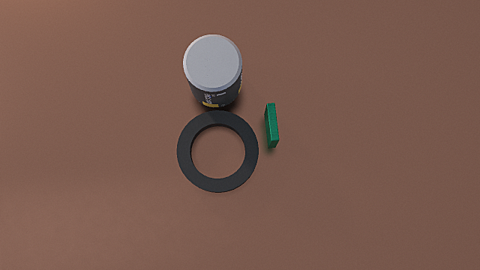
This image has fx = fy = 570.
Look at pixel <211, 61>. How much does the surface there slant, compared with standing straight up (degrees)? 90 deg
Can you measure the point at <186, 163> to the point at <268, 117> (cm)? 13.4 centimeters
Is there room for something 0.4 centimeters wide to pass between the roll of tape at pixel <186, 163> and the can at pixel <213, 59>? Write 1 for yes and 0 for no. 1
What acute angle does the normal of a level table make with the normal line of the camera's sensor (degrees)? 8 deg
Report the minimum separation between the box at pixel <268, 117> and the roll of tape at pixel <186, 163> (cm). 1.4 centimeters
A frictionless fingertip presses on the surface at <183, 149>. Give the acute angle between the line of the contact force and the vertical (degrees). 0 deg
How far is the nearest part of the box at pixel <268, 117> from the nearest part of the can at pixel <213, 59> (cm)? 4.6 centimeters
